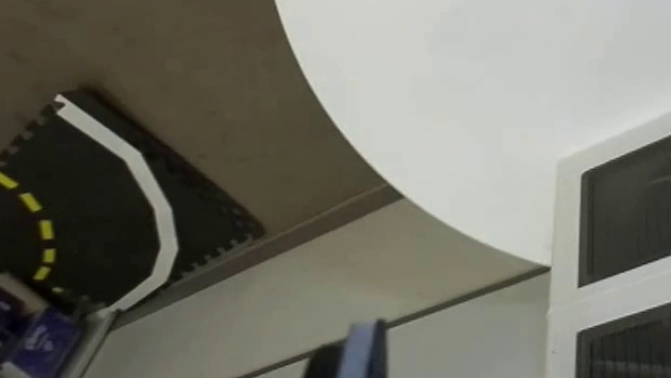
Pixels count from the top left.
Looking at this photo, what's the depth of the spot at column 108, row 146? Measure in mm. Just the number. 2243
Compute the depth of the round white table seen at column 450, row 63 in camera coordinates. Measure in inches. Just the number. 39.4
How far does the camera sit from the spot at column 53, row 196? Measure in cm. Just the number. 242.2
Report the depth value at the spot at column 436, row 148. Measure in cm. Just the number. 108.2
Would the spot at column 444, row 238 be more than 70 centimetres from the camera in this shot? yes
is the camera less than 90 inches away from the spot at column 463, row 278 yes
